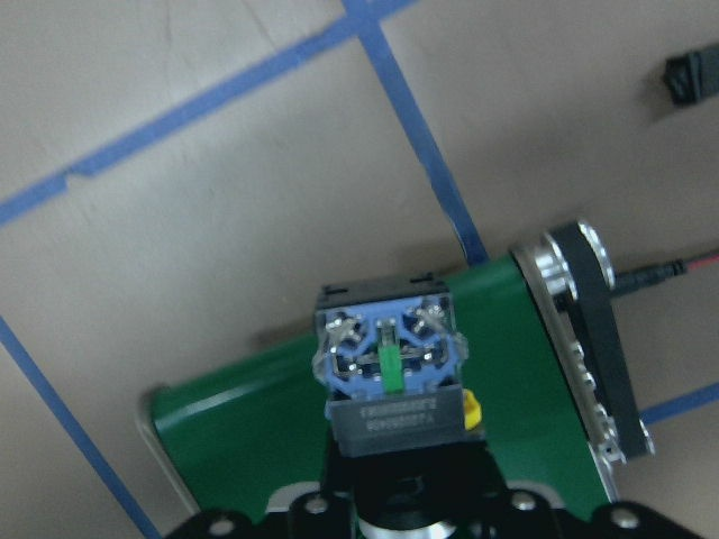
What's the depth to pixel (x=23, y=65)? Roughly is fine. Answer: 0.24 metres
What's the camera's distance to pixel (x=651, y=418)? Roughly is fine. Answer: 0.26 metres
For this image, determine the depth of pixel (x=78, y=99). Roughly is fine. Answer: 0.24 metres
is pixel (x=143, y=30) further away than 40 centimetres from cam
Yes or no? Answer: No
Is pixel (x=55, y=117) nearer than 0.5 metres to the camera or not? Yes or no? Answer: Yes
